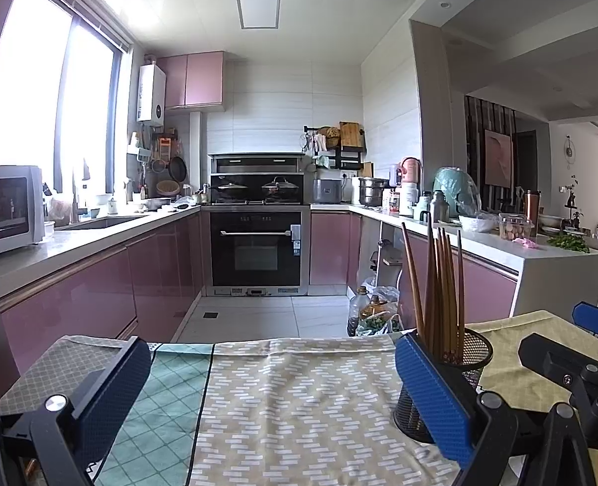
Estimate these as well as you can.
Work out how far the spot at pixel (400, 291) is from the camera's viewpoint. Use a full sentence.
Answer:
The z-distance from the camera to the spot at pixel (400, 291) is 1.60 m.
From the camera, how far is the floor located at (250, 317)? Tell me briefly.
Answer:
The floor located at (250, 317) sits 2.19 m from the camera.
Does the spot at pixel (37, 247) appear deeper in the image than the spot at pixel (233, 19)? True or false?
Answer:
False
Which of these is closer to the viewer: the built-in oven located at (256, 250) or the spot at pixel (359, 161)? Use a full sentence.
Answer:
Checking the built-in oven located at (256, 250) against the spot at pixel (359, 161), the one with less depth is the built-in oven located at (256, 250).
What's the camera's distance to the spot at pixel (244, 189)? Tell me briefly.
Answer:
The spot at pixel (244, 189) sits 2.61 m from the camera.
